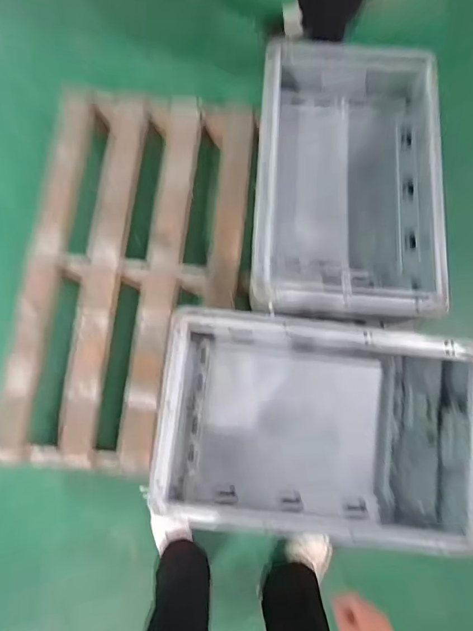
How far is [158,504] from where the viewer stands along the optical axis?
70.0 cm

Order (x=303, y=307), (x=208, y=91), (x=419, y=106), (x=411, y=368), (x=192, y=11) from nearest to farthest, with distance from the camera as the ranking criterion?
(x=303, y=307) < (x=411, y=368) < (x=419, y=106) < (x=208, y=91) < (x=192, y=11)

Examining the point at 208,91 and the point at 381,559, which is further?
the point at 381,559

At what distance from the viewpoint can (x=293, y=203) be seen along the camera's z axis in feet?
3.158

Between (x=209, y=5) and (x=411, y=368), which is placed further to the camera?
(x=209, y=5)

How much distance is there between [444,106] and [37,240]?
1805 mm

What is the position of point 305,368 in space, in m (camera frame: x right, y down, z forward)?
(0.162, 0.125, 0.861)

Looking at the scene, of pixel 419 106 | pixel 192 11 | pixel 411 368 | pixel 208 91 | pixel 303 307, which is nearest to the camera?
pixel 303 307

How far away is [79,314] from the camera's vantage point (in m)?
0.891

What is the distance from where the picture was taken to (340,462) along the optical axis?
85.0cm

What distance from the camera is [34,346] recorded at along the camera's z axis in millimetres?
902

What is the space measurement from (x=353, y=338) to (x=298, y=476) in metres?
0.342

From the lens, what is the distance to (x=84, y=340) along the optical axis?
88.3 centimetres

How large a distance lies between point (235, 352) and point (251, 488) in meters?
0.311

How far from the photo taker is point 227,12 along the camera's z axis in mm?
1270

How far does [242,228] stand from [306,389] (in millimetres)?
430

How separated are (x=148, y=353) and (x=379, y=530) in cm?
66.7

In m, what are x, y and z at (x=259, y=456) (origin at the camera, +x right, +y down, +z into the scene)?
(0.053, 0.326, 0.854)

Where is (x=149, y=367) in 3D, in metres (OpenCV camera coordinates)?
(-0.215, 0.128, 0.910)

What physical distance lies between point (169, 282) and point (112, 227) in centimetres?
20.4

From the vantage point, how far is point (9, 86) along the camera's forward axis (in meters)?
1.158

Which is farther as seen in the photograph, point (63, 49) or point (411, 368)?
point (63, 49)

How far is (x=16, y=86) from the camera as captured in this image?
3.824 ft
